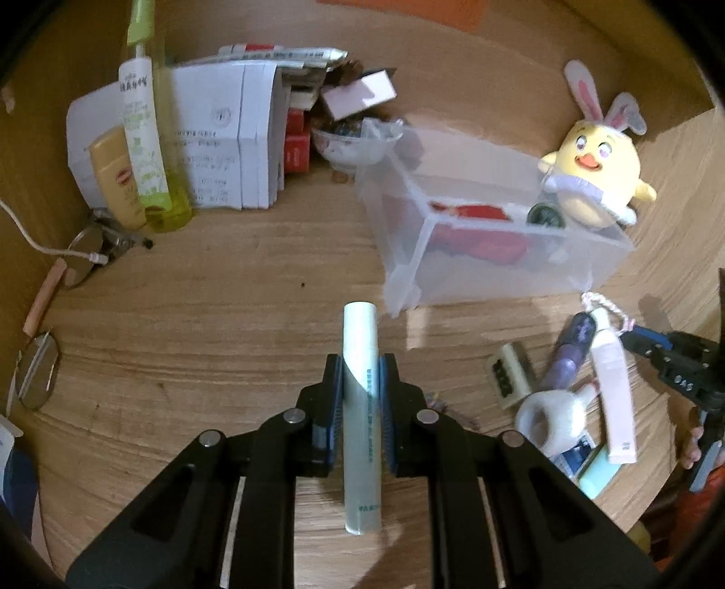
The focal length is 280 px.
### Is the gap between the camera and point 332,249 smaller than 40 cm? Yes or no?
yes

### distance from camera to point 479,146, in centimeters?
24.8 cm

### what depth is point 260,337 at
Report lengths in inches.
6.1 in

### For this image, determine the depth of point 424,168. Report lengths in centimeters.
26.6 cm

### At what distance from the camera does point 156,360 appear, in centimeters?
13.2 cm

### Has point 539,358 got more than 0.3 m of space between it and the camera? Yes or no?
no

